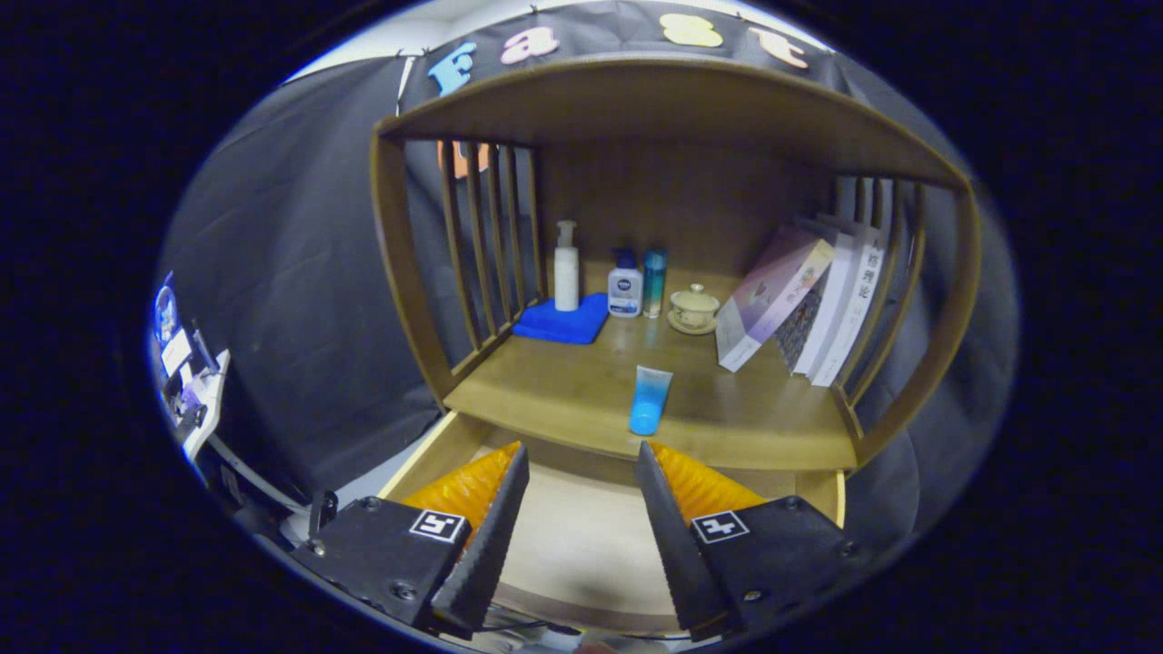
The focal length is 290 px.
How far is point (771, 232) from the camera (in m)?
0.394
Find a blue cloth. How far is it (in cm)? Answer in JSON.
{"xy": [547, 323], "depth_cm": 47.0}
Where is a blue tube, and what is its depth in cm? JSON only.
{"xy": [648, 425], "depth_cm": 27.9}
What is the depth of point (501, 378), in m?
0.383
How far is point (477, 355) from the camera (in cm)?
40.0
